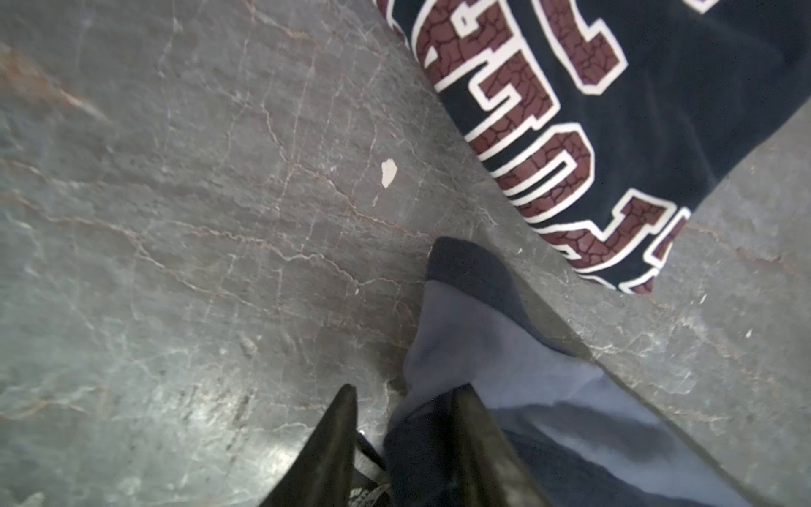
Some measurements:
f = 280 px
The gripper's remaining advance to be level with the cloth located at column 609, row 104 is 5.0 cm.
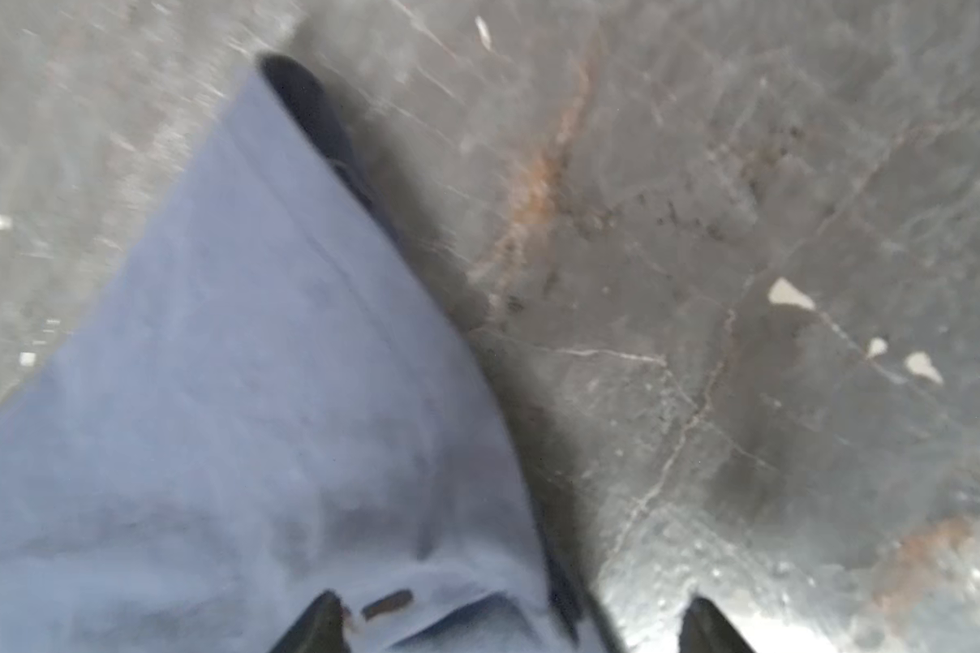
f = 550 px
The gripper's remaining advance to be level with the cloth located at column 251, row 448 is 5.9 cm.
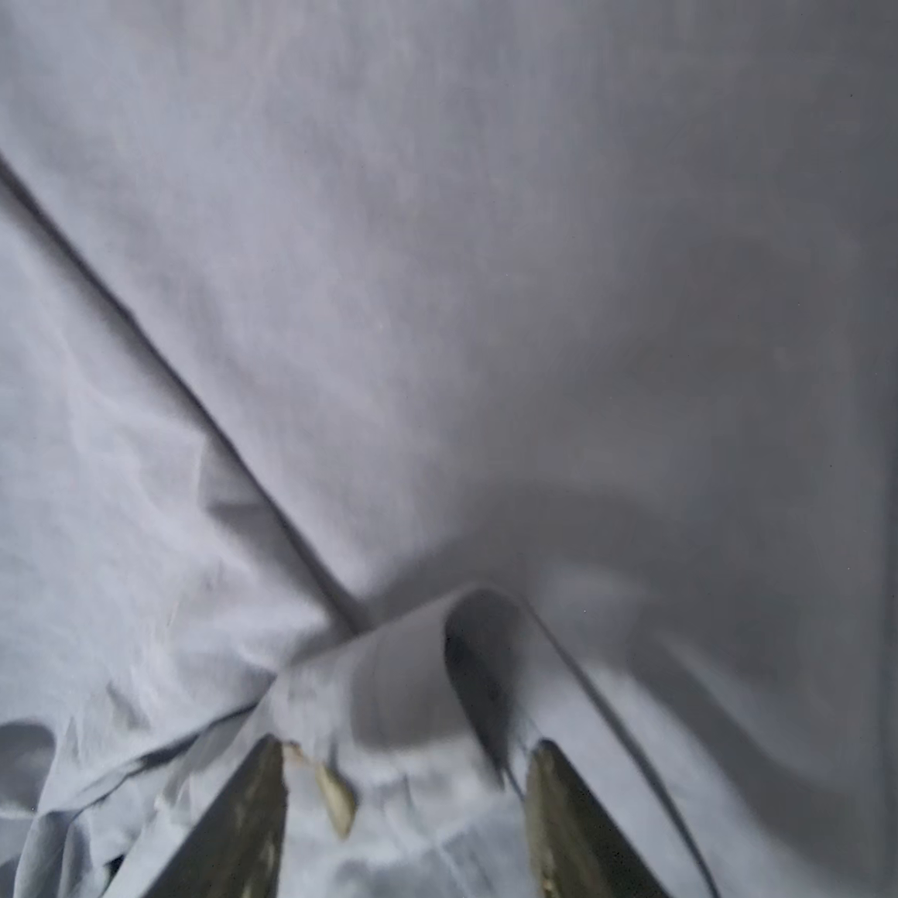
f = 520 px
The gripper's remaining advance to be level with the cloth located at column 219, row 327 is 7.5 cm.
